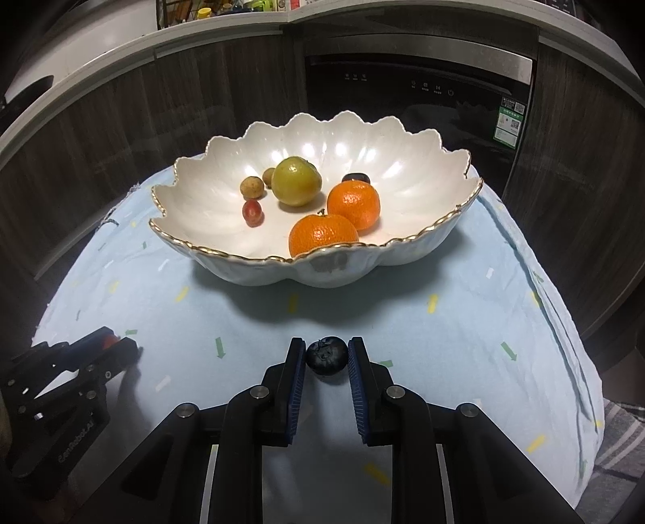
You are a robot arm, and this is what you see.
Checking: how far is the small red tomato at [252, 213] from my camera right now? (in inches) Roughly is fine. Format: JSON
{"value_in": 8}
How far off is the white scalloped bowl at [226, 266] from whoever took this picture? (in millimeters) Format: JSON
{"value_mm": 116}
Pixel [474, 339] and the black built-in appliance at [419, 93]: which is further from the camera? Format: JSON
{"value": "black built-in appliance at [419, 93]"}
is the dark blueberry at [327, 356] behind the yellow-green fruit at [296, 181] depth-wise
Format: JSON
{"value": false}
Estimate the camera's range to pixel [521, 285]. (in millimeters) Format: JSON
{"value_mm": 158}
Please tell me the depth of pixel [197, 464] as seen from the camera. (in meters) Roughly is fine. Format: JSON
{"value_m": 0.05}
